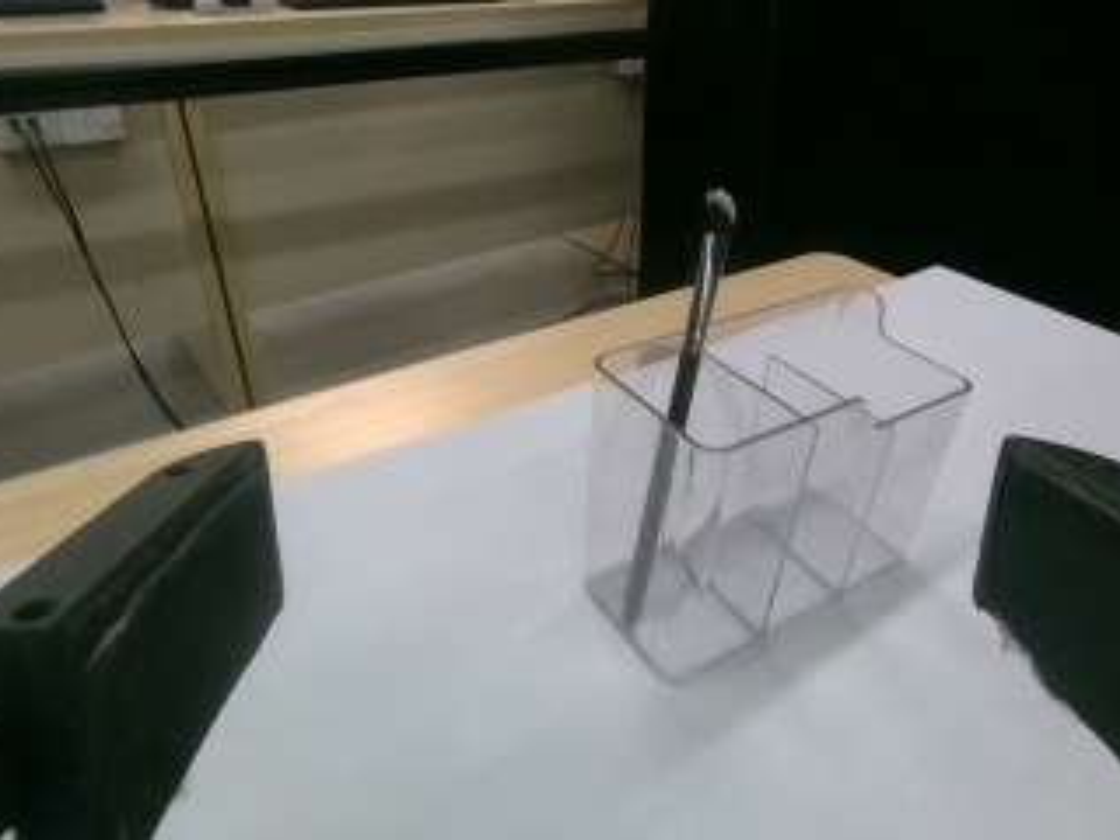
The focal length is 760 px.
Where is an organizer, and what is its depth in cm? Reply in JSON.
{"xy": [757, 505], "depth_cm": 22.7}
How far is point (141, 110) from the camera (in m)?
1.175
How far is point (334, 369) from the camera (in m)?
1.717
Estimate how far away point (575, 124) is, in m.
1.687
